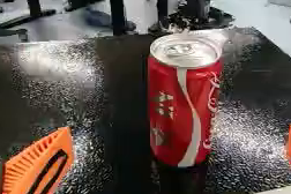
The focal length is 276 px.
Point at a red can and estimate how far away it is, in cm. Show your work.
Pixel: (175, 114)
Endpoints: (148, 99), (216, 99)
Apparent span = 216 − 148 = 68 px
Actual span ≈ 5.2 cm
Depth = focal length × actual span ÷ apparent span = 276 × 5.2 ÷ 68 = 21.1 cm
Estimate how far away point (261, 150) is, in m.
0.261
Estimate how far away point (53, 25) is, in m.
2.637
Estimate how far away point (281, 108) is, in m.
0.317
